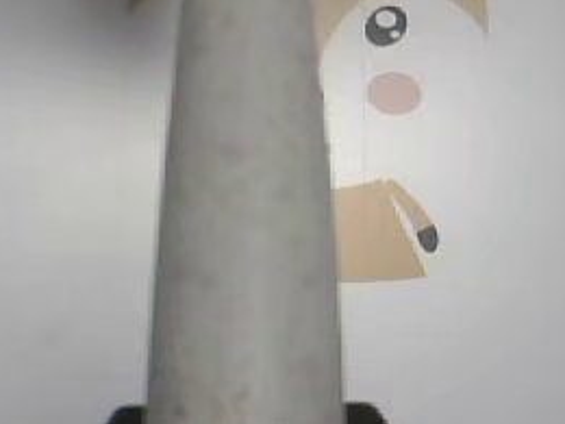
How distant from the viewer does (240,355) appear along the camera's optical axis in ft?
0.298

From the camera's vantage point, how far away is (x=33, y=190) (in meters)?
0.255

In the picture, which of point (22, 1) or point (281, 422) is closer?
point (281, 422)

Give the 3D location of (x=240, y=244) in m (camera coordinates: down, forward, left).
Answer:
(0.003, 0.096, 0.004)

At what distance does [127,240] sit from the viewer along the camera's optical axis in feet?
0.837

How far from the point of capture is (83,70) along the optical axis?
0.261 metres

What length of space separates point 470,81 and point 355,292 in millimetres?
60

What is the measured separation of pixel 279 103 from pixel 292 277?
18 millimetres

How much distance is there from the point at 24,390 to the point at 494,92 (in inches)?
5.32

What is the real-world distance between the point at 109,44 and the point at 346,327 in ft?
0.294

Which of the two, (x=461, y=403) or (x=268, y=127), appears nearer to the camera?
(x=268, y=127)

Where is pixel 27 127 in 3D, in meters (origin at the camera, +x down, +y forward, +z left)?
(-0.020, 0.257, 0.062)

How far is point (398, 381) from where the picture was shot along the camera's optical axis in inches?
10.05

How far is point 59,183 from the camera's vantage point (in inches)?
10.08

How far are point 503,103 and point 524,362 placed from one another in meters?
0.064

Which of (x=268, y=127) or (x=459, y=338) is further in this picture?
(x=459, y=338)

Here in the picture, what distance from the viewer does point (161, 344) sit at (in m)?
0.095

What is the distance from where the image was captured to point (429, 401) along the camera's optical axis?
0.255m

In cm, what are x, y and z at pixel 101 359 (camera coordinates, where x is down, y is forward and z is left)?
(3.5, 25.0, 4.3)

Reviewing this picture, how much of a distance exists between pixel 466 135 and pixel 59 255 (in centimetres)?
10.3

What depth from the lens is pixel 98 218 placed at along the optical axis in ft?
0.838
